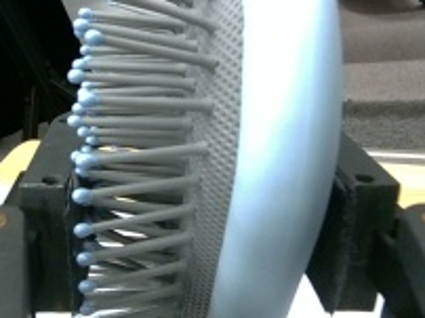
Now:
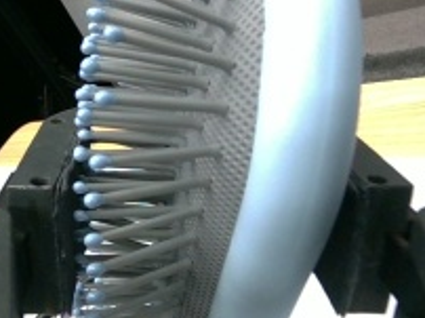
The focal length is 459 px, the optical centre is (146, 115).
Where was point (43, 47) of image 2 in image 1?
[37, 50]
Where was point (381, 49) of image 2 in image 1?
[363, 97]
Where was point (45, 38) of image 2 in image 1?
[40, 41]
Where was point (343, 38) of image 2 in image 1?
moved
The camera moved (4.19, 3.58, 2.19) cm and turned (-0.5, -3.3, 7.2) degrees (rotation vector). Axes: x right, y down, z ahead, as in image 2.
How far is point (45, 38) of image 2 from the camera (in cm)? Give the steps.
Match in image 1: (40, 41)
Lens distortion: small
Without the rotation = (40, 41) rotated by (0.5, 3.3, -7.2) degrees = (59, 50)
Shift in x = 59 - 45 = 14 px
Pixels from centre = 59 - 146 = -87 px
Depth = (focal length × move right - pixels from centre × move ahead) / shift = (459 × 4.19 - (-87) × 2.19) / 14 = (1923.21 - (-190.53)) / 14 = 2113.74 / 14 = 151.0 cm
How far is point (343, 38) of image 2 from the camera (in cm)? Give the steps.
Match in image 1: it moved, so can't triangulate
Estimated depth ≈ 6.6 cm
